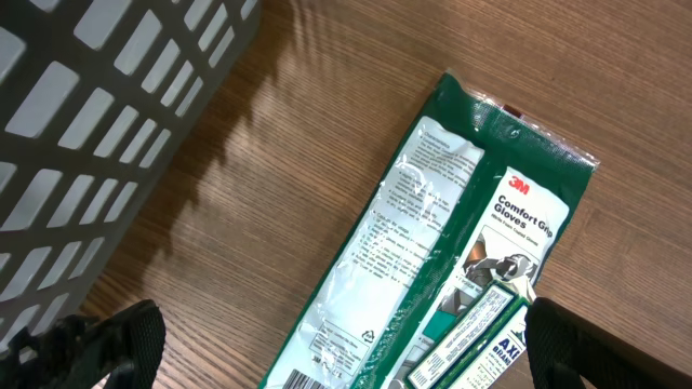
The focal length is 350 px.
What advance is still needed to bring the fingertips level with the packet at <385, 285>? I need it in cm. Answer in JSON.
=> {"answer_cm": 11.2}
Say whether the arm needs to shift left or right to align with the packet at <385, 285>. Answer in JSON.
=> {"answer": "right"}
